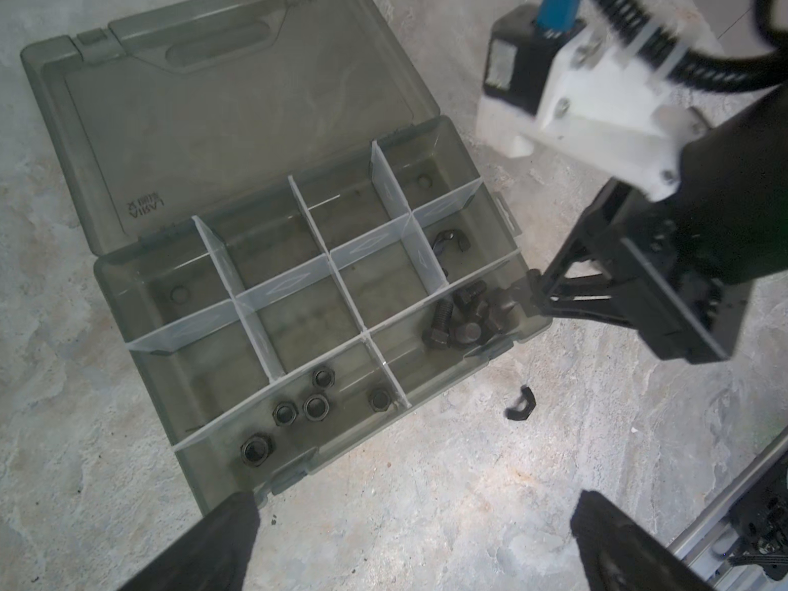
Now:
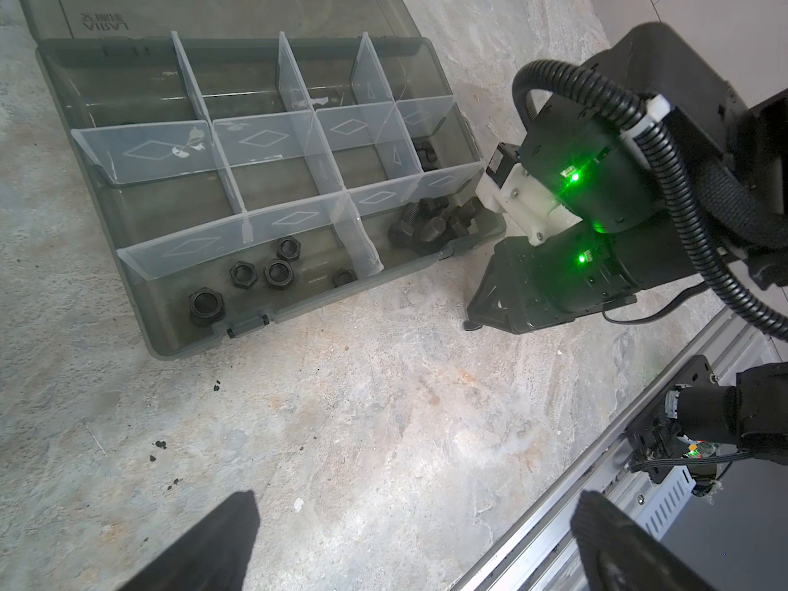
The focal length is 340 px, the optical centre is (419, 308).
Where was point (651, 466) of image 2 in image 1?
[765, 562]
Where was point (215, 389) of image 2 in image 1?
[273, 523]
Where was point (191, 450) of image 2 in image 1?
[258, 582]
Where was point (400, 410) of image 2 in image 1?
[448, 522]
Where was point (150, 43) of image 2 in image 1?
[179, 227]
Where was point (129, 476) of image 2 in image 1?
out of view
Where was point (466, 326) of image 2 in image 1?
[516, 417]
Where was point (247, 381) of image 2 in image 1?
[299, 512]
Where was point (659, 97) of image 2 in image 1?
moved
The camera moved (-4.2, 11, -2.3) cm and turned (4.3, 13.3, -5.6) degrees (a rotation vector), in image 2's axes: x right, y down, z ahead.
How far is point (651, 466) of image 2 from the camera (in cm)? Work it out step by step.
Same point in image 1: (765, 562)
Lens distortion: small, but non-square pixels can throw off triangulation
Depth by eye ~ 39.8 cm
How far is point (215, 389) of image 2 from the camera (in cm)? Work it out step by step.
Same point in image 1: (273, 523)
Lens distortion: small, but non-square pixels can throw off triangulation
Depth by eye ~ 24.6 cm
